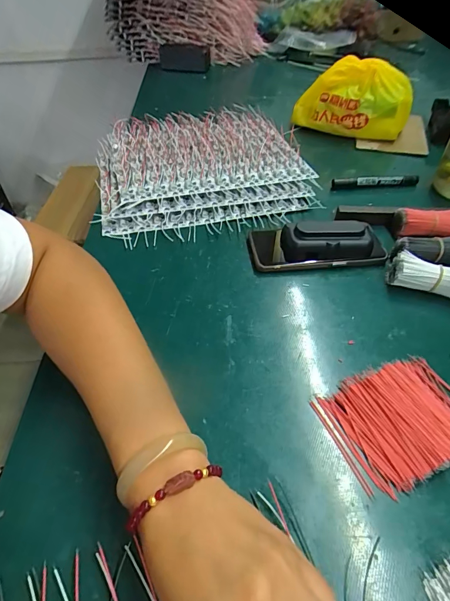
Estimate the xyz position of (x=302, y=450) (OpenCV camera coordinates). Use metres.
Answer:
(0.062, 0.120, 0.286)

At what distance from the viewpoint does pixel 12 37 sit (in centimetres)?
107.4

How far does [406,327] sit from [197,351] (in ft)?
0.723

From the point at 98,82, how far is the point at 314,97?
30.62 inches

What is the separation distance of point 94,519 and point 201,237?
1.086 feet

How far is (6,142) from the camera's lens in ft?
4.424

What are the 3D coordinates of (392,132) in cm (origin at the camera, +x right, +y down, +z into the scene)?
(29.3, -29.3, 62.4)

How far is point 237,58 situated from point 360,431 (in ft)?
3.326

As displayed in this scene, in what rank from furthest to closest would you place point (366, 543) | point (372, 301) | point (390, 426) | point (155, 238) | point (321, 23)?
1. point (321, 23)
2. point (155, 238)
3. point (372, 301)
4. point (390, 426)
5. point (366, 543)

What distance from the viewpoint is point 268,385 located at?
12.90 inches

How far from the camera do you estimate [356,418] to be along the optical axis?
11.82 inches

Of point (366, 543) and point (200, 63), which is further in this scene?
point (200, 63)

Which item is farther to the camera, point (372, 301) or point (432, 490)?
point (372, 301)

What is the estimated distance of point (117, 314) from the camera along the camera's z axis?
287mm

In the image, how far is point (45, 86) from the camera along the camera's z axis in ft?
3.825

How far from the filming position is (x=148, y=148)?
579 millimetres

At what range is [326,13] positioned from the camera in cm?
91.3

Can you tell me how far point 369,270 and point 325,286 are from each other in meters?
0.064

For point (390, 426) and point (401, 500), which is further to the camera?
point (390, 426)

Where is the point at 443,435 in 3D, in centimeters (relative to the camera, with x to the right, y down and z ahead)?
(17.3, 10.7, 28.3)

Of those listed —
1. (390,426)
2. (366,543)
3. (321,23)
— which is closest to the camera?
(366,543)

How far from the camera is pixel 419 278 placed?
1.283 ft

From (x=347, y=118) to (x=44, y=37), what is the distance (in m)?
0.951
